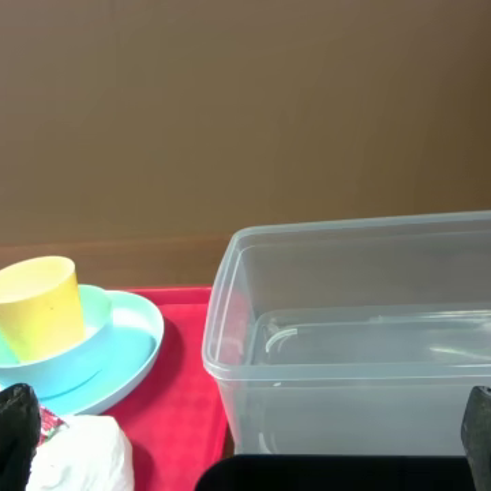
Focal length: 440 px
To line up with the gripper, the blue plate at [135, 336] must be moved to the right in this image.
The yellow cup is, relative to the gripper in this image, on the left.
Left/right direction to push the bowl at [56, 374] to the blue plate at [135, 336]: right.
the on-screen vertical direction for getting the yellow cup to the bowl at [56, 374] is down
